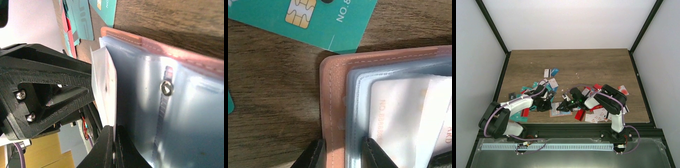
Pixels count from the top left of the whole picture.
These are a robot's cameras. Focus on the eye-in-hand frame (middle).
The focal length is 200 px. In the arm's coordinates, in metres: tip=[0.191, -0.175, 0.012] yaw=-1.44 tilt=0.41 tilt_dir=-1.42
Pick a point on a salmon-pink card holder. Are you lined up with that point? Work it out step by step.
Salmon-pink card holder: pixel (332, 107)
Where the gripper would land: (343, 150)
Gap right in the picture ≈ -0.004 m
Gap up in the picture ≈ 0.024 m
Picture right, in the arm's axes = (cos(yaw), sin(yaw)) = (cos(-1.44), sin(-1.44)) = (0.130, -0.991)
Picture up, in the arm's axes = (-sin(yaw), cos(yaw)) = (0.991, 0.130)
Move = gap right * picture right + gap up * picture up = -0.004 * (0.130, -0.991) + 0.024 * (0.991, 0.130) = (0.023, 0.007) m
Target = tip + move = (0.191, -0.175) + (0.023, 0.007) = (0.214, -0.168) m
Distance to move = sqrt(0.023^2 + 0.007^2) = 0.024 m
Lined up (within 0.02 m)? 0.024 >= 0.02, so no
